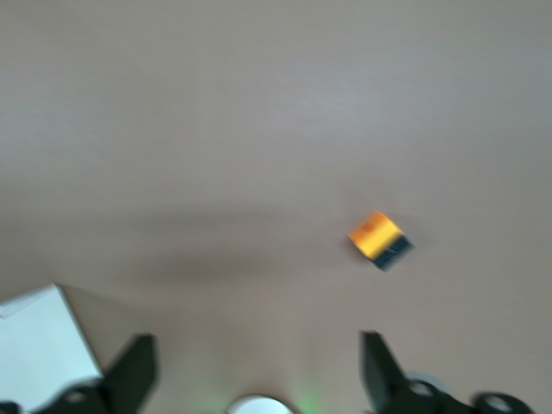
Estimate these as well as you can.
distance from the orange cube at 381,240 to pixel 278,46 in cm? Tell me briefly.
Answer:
That's roughly 38.5 centimeters.
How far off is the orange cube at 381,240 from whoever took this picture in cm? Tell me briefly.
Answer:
59.6 centimeters or so.
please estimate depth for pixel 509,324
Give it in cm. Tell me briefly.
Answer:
69.1 centimeters or so.
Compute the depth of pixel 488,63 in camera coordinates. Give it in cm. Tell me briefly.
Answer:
It's 61.0 centimeters away.
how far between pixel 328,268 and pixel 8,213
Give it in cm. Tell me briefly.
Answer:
Straight line: 63.0 centimeters.
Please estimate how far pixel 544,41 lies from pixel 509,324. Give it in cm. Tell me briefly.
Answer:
They're about 53.5 centimeters apart.
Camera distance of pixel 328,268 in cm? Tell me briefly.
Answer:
Somewhere near 68.2 centimeters.
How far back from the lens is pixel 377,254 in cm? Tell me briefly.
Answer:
I'd estimate 60.0 centimeters.
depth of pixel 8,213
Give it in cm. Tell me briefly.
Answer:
Looks like 68.1 centimeters.
